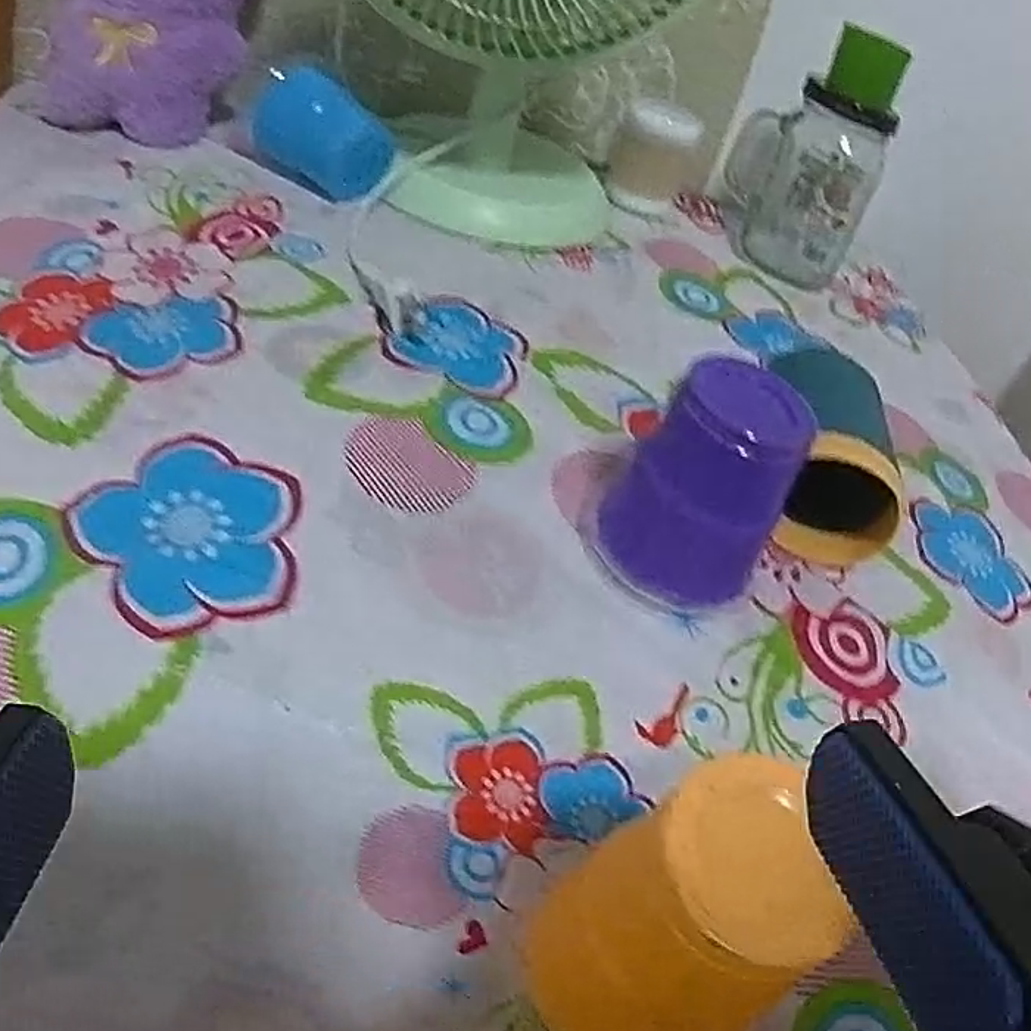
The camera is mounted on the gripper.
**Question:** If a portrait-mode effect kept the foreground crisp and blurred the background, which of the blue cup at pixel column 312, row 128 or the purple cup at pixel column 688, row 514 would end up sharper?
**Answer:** the purple cup

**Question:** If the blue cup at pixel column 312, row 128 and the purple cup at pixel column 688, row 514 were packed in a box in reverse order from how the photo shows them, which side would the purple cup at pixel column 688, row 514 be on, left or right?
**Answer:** left

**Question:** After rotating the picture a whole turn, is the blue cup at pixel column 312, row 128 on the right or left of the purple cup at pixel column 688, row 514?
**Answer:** left

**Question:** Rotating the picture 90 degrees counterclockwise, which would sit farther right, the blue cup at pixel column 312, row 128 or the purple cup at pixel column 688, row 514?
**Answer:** the purple cup

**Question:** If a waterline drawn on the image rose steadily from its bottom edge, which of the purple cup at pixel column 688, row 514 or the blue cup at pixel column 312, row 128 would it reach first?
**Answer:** the purple cup

